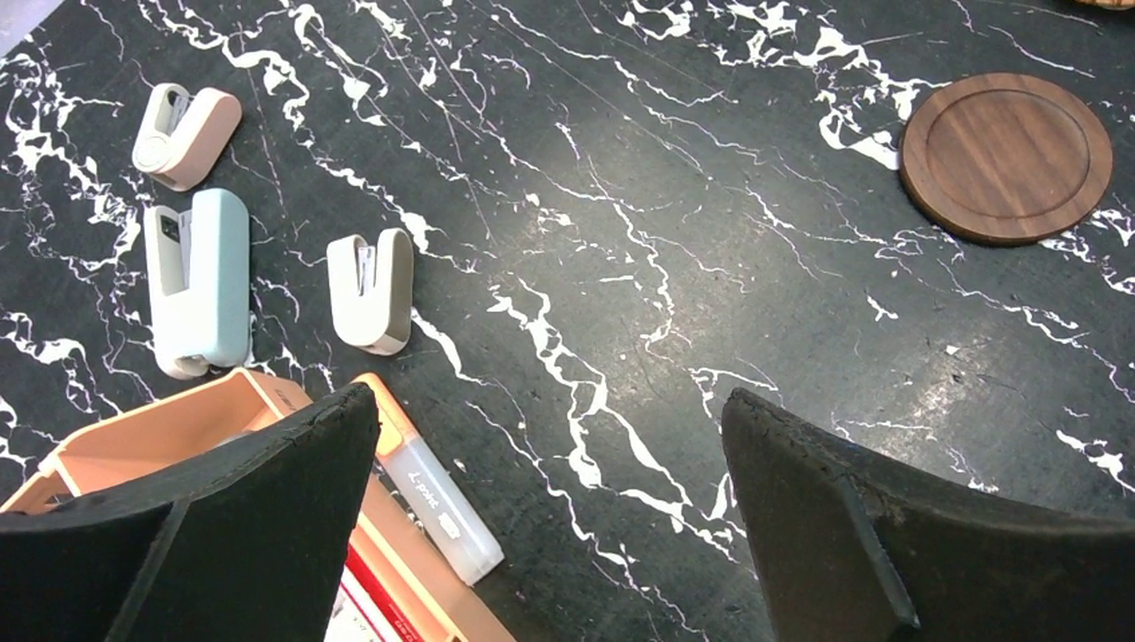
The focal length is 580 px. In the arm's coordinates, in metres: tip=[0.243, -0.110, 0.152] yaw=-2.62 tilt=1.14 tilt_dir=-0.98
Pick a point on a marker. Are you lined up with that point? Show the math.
Marker: at (430, 496)
Going straight down, the gripper lands at: (597, 436)
Offset right in the image ~ -0.080 m
Offset up in the image ~ -0.029 m
Image right, in the arm's axes = (cos(yaw), sin(yaw)) = (cos(-2.62), sin(-2.62)) = (-0.867, -0.498)
Image up, in the arm's axes = (-sin(yaw), cos(yaw)) = (0.498, -0.867)
Move = offset right * image right + offset up * image up = -0.080 * (-0.867, -0.498) + (-0.029) * (0.498, -0.867) = (0.055, 0.065) m
New position = tip + move = (0.243, -0.110) + (0.055, 0.065) = (0.298, -0.045) m
Distance to move = sqrt(0.055**2 + 0.065**2) = 0.085 m
Lined up (within 0.02 m)? 0.085 >= 0.02, so no
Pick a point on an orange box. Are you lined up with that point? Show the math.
Orange box: at (147, 448)
Going straight down, the gripper lands at: (597, 436)
Offset right in the image ~ -0.202 m
Offset up in the image ~ -0.007 m
Image right, in the arm's axes = (cos(yaw), sin(yaw)) = (cos(-2.62), sin(-2.62)) = (-0.867, -0.498)
Image up, in the arm's axes = (-sin(yaw), cos(yaw)) = (0.498, -0.867)
Move = offset right * image right + offset up * image up = -0.202 * (-0.867, -0.498) + (-0.007) * (0.498, -0.867) = (0.172, 0.107) m
New position = tip + move = (0.243, -0.110) + (0.172, 0.107) = (0.415, -0.003) m
Distance to move = sqrt(0.172**2 + 0.107**2) = 0.203 m
Lined up (within 0.02 m)? 0.203 >= 0.02, so no
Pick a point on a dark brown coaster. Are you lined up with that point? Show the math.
Dark brown coaster: at (1004, 157)
Going straight down, the gripper lands at: (597, 436)
Offset right in the image ~ 0.200 m
Offset up in the image ~ 0.127 m
Image right, in the arm's axes = (cos(yaw), sin(yaw)) = (cos(-2.62), sin(-2.62)) = (-0.867, -0.498)
Image up, in the arm's axes = (-sin(yaw), cos(yaw)) = (0.498, -0.867)
Move = offset right * image right + offset up * image up = 0.200 * (-0.867, -0.498) + 0.127 * (0.498, -0.867) = (-0.110, -0.210) m
New position = tip + move = (0.243, -0.110) + (-0.110, -0.210) = (0.133, -0.320) m
Distance to move = sqrt((-0.110)**2 + (-0.210)**2) = 0.237 m
Lined up (within 0.02 m)? 0.237 >= 0.02, so no
